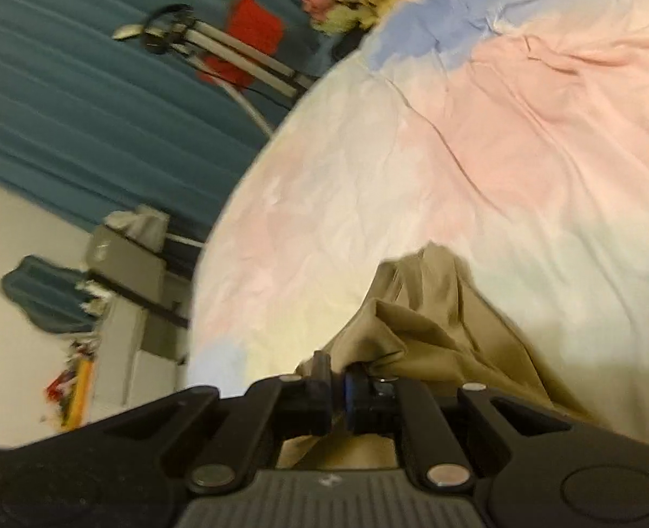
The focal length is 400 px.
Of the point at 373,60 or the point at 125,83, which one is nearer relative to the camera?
the point at 373,60

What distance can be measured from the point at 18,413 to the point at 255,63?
1.600 meters

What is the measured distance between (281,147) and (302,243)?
24.8 cm

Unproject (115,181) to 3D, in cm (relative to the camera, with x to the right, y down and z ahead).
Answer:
(-107.9, -42.2, 185.1)

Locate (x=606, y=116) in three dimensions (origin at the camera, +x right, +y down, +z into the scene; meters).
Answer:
(0.202, -0.106, 0.224)

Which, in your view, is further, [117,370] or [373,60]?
[117,370]

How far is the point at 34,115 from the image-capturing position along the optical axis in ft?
4.942

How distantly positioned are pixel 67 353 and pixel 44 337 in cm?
14.0

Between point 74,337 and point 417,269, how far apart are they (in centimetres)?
181.7

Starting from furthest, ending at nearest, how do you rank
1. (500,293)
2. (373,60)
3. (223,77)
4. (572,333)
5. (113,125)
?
(113,125)
(223,77)
(373,60)
(500,293)
(572,333)

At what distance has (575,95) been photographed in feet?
0.830

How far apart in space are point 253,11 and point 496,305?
1.204 meters

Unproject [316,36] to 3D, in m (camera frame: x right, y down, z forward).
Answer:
(-0.032, -0.874, 1.380)

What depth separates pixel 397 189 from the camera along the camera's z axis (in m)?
0.415

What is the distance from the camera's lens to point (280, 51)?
138.2cm

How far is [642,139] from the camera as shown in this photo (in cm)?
19.5

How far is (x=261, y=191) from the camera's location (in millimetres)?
703

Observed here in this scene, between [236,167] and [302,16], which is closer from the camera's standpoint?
[302,16]

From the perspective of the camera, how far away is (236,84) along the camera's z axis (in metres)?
1.166

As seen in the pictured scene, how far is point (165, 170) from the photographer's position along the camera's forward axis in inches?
72.71

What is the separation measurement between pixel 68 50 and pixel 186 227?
1.134 metres

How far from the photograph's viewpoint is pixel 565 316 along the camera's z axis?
0.723 feet

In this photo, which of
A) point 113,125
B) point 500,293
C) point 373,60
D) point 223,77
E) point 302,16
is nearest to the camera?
point 500,293
